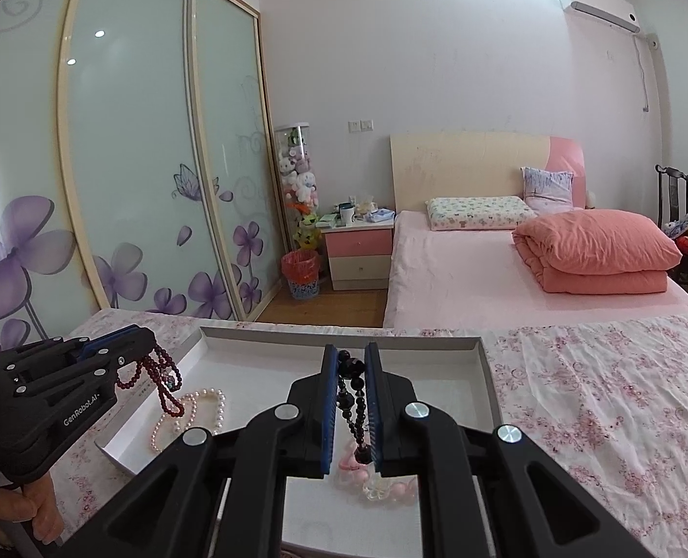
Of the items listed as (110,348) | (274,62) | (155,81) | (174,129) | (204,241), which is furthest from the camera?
(274,62)

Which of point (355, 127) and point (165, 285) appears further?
point (355, 127)

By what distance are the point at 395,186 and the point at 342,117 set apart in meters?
0.637

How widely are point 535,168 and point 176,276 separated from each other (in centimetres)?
226.7

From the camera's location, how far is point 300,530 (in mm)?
147

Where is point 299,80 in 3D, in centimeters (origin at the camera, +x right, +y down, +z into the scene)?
(-33.7, -146.2, 185.5)

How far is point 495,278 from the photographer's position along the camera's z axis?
41.90 inches

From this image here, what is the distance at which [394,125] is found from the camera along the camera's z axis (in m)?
1.881

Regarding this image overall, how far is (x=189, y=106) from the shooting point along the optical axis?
1208 mm

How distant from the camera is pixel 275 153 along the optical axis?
2095mm

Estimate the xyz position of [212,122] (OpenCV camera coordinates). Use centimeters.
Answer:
(-73.7, -87.2, 139.8)

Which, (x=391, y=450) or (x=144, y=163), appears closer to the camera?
(x=391, y=450)

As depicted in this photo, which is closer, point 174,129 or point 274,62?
point 174,129

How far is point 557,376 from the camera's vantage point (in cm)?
23.2

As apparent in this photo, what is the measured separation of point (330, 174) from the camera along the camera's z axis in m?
2.119

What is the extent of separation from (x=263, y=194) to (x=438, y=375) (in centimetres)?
199.8

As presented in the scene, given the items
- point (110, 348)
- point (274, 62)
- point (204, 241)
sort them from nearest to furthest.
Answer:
point (110, 348)
point (204, 241)
point (274, 62)

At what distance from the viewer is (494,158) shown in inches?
68.84

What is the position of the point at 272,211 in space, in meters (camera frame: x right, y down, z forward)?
(-0.530, -0.499, 2.152)

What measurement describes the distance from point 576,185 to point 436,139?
3.613 feet

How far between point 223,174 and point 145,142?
0.585 meters

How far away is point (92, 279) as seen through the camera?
736 mm

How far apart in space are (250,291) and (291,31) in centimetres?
197.3
